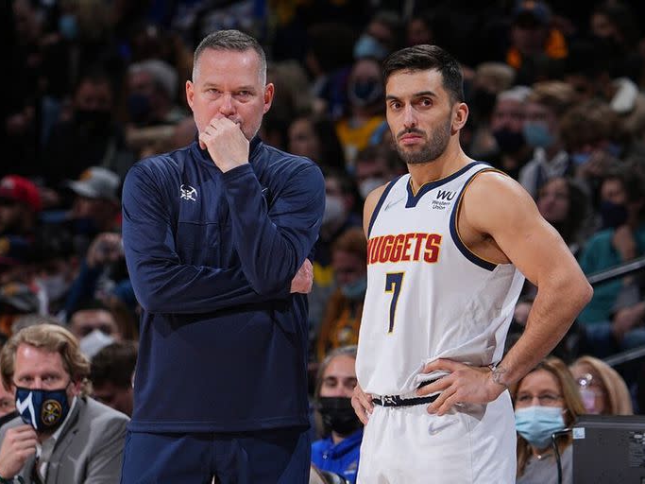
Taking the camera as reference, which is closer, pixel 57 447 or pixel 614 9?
pixel 57 447

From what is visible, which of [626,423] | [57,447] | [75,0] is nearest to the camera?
[626,423]

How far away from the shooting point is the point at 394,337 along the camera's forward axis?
326 inches

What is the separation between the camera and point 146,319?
825 cm

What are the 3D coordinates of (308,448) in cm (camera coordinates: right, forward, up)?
(-5, 827, -66)

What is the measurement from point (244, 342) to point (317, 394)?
18.3ft

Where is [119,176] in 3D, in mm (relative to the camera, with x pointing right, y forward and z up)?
(-1920, 24574, 621)

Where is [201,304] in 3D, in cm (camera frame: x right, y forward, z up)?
(-37, 802, -19)

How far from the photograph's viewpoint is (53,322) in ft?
46.5

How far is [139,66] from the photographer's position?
26.1 meters

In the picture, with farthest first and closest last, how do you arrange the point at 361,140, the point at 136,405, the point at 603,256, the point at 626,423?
the point at 361,140, the point at 603,256, the point at 626,423, the point at 136,405

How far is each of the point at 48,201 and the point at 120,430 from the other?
497 inches

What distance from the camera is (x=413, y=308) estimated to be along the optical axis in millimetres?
8256

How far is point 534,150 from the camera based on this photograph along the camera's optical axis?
21241mm

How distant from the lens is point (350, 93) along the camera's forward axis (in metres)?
23.5

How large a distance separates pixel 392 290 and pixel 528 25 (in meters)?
16.1

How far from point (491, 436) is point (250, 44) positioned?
151 cm

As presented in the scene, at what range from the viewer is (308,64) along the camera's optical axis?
89.4 ft

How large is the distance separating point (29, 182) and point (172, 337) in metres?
15.4

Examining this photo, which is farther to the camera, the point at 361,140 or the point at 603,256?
the point at 361,140

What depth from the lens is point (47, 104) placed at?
2725cm

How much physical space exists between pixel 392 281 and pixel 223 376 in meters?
0.74

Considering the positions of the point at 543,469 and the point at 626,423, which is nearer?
the point at 626,423
